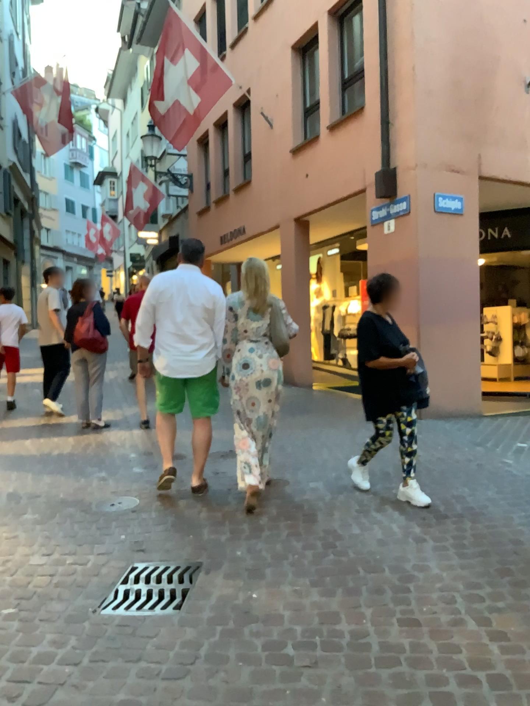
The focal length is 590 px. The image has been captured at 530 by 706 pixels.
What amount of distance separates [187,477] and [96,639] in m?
1.82

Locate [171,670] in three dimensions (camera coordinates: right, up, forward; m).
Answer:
(-0.33, -1.16, 2.12)

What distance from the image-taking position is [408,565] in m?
2.88

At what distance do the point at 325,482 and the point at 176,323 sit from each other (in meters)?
1.54

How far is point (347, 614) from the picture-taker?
96.1 inches

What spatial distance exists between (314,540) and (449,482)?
51.7 inches

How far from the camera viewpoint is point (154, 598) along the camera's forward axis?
262 cm

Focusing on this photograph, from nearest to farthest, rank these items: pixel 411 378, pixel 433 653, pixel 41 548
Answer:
pixel 433 653 → pixel 41 548 → pixel 411 378

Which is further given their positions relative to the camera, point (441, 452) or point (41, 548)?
point (441, 452)

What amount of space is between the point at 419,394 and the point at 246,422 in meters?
1.16

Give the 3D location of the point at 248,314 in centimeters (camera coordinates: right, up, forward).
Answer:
(-11, 21, 407)

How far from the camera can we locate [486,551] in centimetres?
299

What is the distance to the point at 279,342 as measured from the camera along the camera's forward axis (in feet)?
13.4

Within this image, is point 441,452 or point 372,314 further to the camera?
point 441,452

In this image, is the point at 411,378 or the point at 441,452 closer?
the point at 411,378

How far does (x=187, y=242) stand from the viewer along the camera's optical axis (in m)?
4.16

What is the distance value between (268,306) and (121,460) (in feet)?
6.17

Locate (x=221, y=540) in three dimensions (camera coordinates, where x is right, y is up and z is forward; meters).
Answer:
(-0.24, -1.08, 3.28)

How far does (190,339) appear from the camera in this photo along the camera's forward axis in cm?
400

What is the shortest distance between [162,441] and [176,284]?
43.2 inches

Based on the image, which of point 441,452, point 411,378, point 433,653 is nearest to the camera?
point 433,653

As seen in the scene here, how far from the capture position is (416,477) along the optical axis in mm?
4199

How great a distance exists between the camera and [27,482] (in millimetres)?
4258
